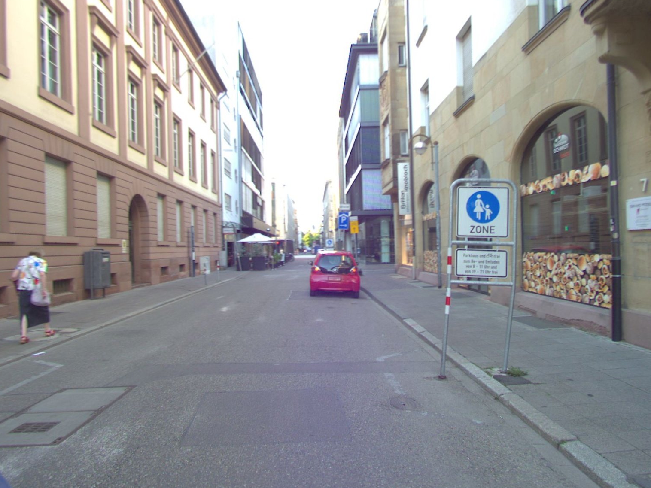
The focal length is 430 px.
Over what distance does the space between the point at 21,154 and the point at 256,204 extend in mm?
42512

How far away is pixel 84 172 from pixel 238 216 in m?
27.6

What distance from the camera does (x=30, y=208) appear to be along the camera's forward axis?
10.5m

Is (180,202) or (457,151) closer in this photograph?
(457,151)

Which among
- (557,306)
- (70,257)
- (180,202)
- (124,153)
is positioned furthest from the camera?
(180,202)

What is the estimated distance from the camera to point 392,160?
18554 mm

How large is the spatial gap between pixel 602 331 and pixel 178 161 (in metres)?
21.4

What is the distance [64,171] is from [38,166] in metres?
1.55

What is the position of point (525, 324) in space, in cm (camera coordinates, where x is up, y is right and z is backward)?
(-138, 350, -765)

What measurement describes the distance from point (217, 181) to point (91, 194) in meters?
18.7

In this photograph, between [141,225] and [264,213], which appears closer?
[141,225]

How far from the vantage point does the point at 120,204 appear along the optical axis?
1555 centimetres

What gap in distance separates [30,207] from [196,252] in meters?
15.2

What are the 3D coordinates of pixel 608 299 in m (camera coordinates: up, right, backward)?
(-0.82, 4.31, -6.67)

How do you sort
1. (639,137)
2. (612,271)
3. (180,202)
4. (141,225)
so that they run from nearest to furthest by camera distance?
(639,137), (612,271), (141,225), (180,202)

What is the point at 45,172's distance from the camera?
11518 millimetres

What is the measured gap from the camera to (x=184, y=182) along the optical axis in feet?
77.6

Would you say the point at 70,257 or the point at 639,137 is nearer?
the point at 639,137

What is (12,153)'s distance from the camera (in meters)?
9.91

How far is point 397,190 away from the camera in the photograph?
18415 mm

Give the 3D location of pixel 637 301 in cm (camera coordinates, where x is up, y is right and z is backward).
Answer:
(-73, 412, -580)

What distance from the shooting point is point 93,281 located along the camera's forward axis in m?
12.7

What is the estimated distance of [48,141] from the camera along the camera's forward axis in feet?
36.9
